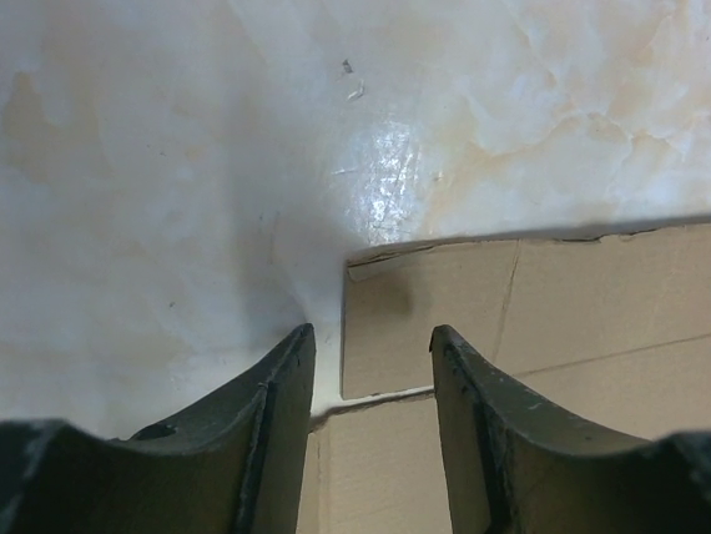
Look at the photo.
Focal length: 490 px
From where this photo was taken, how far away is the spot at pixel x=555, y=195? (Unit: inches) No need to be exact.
6 inches
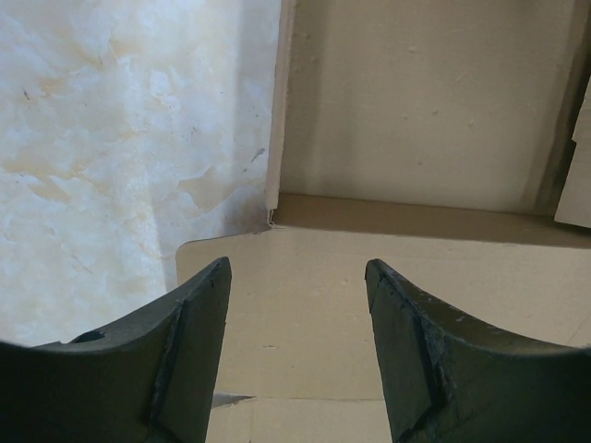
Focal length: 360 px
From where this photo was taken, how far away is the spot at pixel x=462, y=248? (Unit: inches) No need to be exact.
9 inches
